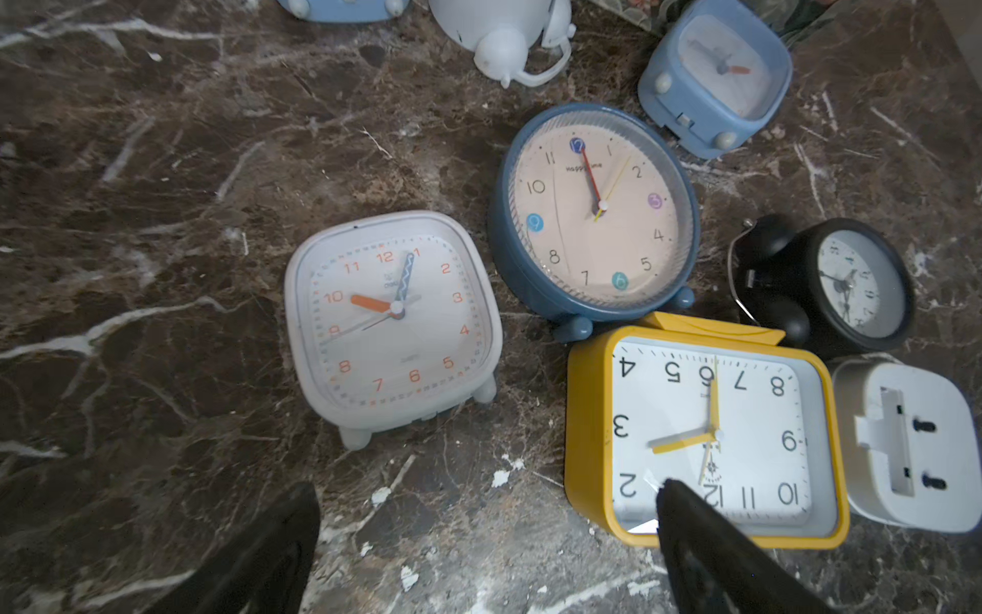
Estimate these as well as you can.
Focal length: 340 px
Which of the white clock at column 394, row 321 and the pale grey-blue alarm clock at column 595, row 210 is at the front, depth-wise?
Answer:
The white clock
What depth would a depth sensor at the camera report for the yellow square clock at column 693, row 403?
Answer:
0.190 m
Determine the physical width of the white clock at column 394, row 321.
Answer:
0.089 m
